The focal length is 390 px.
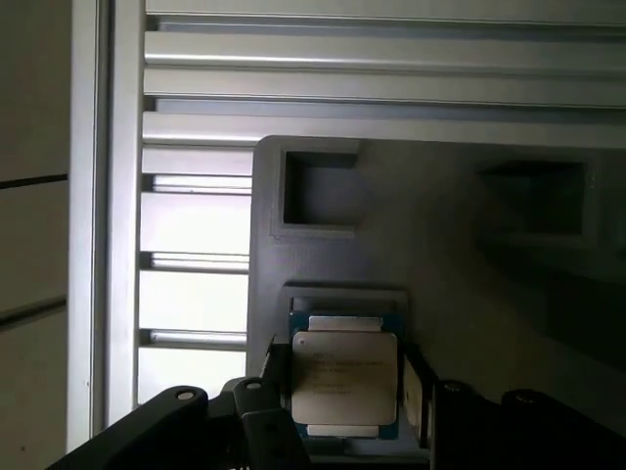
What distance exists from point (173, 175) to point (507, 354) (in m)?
0.188

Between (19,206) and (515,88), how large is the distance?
1.200 meters

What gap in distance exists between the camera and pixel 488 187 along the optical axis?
185 mm

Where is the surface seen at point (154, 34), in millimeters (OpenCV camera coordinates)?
(-80, -102, 191)

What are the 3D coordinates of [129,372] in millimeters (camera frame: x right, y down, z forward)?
(-95, 69, 198)

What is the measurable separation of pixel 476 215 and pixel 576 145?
62 millimetres

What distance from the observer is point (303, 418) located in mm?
154

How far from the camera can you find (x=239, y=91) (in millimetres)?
192

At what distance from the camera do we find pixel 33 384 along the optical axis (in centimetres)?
104.0

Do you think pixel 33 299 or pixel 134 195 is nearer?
pixel 134 195

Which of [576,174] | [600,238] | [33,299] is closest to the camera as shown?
[576,174]

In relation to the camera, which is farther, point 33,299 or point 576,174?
point 33,299

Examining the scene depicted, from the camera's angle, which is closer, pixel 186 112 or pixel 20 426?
pixel 186 112

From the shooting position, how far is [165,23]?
193mm

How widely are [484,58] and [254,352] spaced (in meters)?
0.183

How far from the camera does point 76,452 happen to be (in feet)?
0.260

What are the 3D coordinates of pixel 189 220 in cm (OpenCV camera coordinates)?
(-6.3, -1.0, 19.5)

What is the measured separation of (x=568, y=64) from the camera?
0.188 meters

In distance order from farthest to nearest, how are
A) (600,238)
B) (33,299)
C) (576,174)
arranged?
(33,299), (600,238), (576,174)

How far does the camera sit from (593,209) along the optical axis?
146 mm

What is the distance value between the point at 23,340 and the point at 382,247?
1206 mm

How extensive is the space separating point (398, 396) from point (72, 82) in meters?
0.215

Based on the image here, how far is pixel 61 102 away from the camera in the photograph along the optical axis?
993mm
